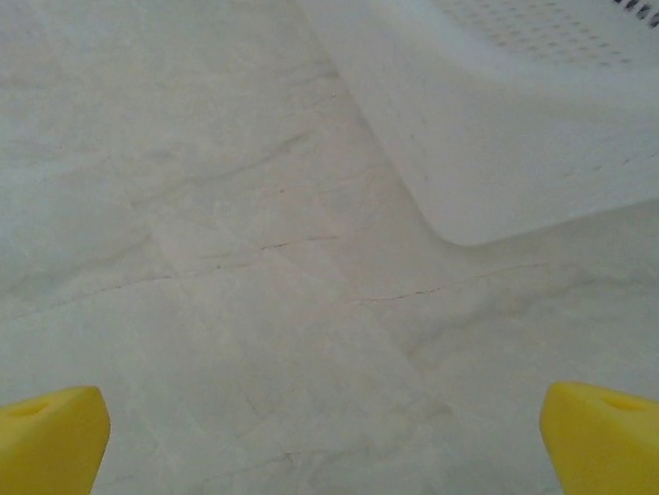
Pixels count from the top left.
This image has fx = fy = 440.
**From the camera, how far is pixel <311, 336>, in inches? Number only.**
6.4

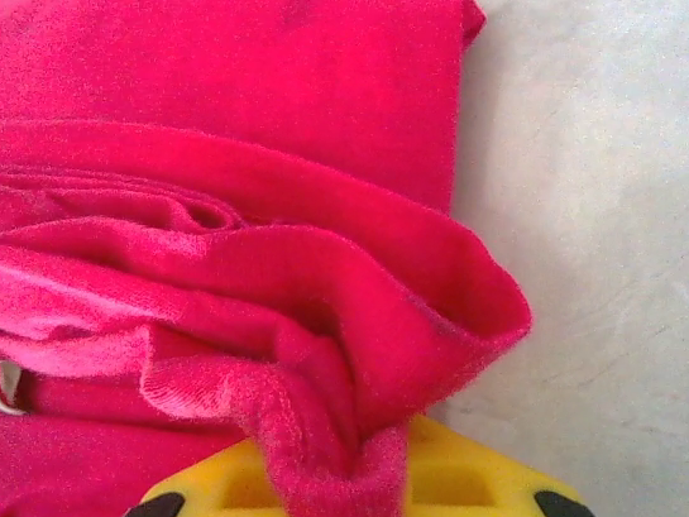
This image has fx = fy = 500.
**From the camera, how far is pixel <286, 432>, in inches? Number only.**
2.9

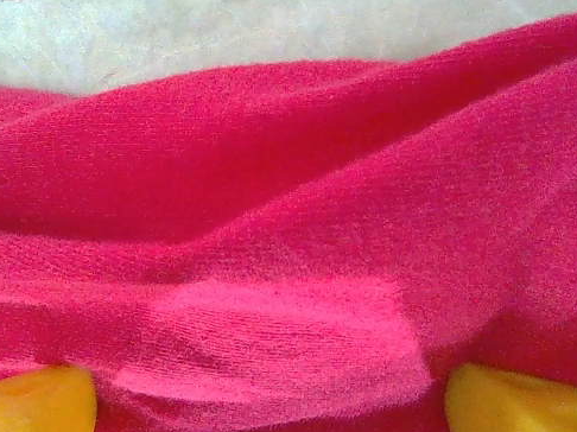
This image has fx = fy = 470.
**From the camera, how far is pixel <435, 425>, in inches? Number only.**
3.7

